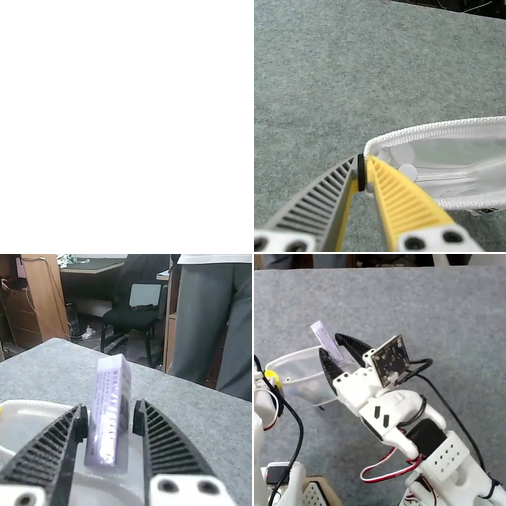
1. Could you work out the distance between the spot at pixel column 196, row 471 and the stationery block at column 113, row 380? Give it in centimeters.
6.9cm.
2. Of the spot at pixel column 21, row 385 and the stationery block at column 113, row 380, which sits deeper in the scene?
The spot at pixel column 21, row 385.
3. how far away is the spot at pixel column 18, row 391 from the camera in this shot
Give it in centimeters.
49.5cm.
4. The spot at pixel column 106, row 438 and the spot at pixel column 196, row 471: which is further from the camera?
The spot at pixel column 106, row 438.
